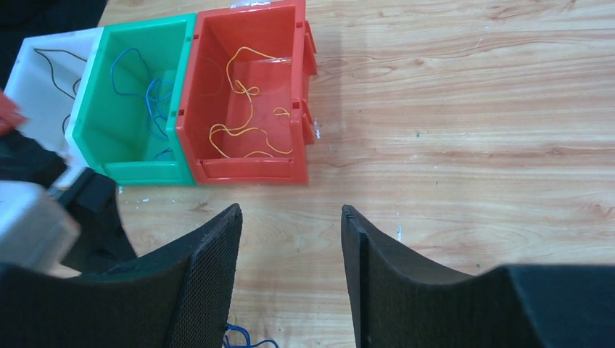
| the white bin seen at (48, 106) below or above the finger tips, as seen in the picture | above |
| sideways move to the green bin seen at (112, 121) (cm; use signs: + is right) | -22 |
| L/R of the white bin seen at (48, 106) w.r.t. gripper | left |
